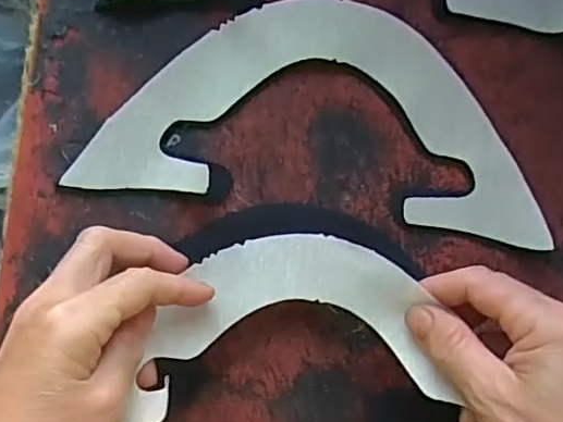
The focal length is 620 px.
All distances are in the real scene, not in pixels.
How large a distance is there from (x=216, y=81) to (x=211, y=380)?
164mm

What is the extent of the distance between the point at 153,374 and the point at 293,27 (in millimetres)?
199

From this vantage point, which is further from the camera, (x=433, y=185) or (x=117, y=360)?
(x=433, y=185)

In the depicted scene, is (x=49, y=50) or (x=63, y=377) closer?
(x=63, y=377)

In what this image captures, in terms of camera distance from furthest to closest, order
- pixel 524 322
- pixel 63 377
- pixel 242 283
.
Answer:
pixel 242 283 > pixel 524 322 > pixel 63 377

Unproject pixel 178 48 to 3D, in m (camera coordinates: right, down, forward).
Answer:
(-0.056, -0.088, 0.342)

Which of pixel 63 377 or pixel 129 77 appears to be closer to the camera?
pixel 63 377

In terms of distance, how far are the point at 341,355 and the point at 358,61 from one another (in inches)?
6.40

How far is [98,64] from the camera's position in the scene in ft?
1.112

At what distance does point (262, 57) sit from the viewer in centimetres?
34.4

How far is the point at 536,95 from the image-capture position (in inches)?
14.39

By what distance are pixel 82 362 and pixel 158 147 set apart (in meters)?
0.133

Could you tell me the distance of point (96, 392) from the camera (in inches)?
9.63

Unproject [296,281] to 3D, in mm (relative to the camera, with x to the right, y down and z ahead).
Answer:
(8, 37, 329)

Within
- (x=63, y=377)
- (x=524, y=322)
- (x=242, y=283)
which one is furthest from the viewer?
(x=242, y=283)

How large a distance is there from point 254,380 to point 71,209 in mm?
137

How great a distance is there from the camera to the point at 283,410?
0.341 metres

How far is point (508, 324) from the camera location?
11.02 inches

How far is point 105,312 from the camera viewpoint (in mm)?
255

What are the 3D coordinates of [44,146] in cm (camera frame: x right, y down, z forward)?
(-12.8, -3.5, 33.5)

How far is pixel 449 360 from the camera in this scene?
0.284 m

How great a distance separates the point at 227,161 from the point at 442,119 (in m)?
0.122

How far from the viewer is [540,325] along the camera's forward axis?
0.878ft
